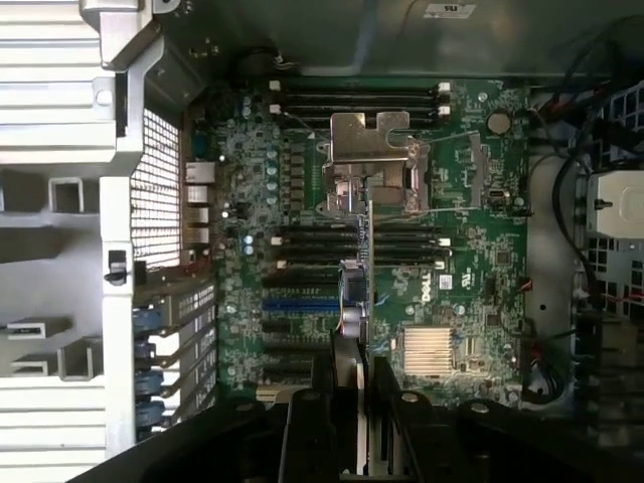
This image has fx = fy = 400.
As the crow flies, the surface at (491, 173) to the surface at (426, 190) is 6.6 centimeters.
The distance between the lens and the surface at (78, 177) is 34.4 centimeters.
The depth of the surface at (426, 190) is 34.3 centimeters.
